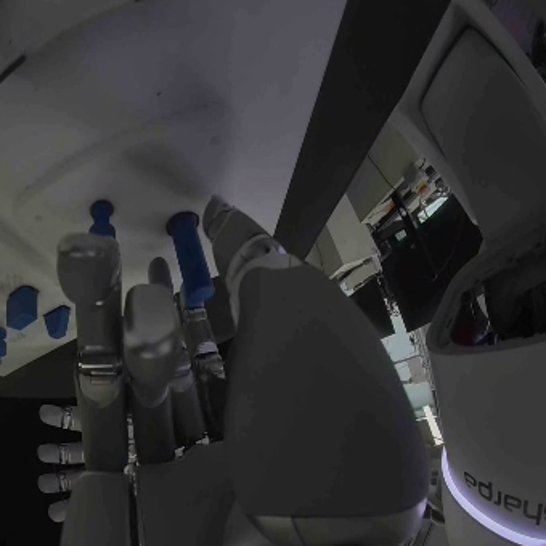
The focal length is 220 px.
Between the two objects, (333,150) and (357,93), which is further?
(333,150)

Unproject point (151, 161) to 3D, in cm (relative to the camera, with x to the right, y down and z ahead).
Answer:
(-5.5, -4.4, 8.7)

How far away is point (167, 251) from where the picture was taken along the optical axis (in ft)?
0.487

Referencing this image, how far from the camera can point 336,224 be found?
1.471m

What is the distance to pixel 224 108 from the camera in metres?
0.091

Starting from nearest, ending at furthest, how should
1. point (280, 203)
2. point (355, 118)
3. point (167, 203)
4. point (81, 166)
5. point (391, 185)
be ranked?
point (81, 166) < point (167, 203) < point (355, 118) < point (280, 203) < point (391, 185)

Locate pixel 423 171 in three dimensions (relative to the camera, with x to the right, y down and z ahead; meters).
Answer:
(0.640, -0.362, 0.785)

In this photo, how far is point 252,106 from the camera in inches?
3.88

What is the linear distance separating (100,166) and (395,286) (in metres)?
1.280

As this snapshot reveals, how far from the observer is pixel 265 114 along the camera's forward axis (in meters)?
0.107

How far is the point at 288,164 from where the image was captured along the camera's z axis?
0.149 metres

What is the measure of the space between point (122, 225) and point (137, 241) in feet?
0.061

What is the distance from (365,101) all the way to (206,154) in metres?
0.111

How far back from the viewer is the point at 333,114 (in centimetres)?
12.8

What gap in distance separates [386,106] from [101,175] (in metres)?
0.187

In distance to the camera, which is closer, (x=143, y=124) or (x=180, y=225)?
(x=143, y=124)

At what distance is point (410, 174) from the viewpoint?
2.663 feet

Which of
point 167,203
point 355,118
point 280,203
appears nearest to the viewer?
point 167,203

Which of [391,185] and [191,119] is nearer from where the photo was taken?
[191,119]

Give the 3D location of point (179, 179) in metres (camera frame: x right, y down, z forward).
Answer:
(-0.048, -0.041, 0.105)

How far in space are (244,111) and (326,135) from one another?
0.069 metres

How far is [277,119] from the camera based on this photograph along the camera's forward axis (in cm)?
11.2

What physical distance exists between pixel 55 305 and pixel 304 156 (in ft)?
0.686
